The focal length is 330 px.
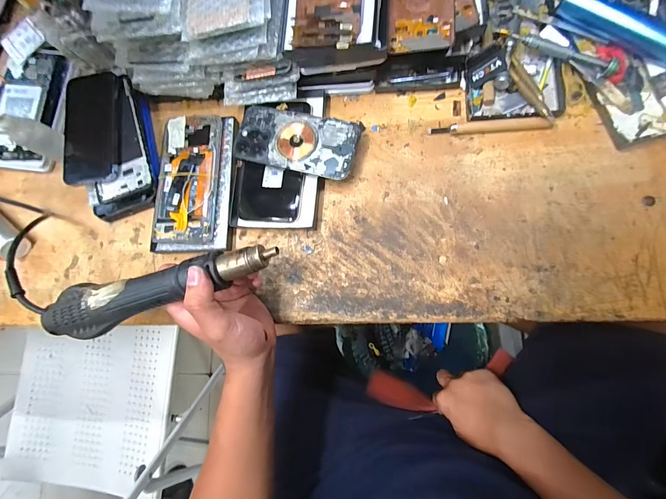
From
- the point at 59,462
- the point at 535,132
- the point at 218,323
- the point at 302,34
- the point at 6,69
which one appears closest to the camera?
the point at 218,323

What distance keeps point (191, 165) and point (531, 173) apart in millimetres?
386

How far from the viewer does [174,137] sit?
1.345 ft

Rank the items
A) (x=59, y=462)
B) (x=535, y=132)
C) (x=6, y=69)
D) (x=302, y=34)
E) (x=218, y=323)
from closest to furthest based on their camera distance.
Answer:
(x=218, y=323)
(x=302, y=34)
(x=535, y=132)
(x=6, y=69)
(x=59, y=462)

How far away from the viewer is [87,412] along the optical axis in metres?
0.693

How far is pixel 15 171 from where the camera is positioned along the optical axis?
0.467 metres

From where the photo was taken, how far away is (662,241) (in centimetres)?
31.7

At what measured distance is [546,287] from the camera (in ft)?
1.076

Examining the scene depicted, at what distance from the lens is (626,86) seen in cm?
34.7

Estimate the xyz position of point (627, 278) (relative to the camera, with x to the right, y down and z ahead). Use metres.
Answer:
(0.285, 0.028, 0.318)

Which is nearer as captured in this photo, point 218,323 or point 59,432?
point 218,323

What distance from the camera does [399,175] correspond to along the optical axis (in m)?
0.379

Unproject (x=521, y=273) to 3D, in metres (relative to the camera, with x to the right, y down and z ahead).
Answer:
(0.193, 0.024, 0.335)

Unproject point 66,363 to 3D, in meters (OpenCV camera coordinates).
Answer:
(-0.581, 0.250, 0.716)

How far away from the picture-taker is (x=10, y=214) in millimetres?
435

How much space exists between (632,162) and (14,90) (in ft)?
2.488

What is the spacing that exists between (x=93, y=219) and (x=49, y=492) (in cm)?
117.7

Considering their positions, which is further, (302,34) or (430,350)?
(430,350)

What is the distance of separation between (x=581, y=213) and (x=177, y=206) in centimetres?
44.1

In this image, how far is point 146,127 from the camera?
42.9 centimetres

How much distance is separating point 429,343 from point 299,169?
683mm

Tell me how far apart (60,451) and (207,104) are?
76.4 centimetres

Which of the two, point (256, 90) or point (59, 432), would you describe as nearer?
point (256, 90)
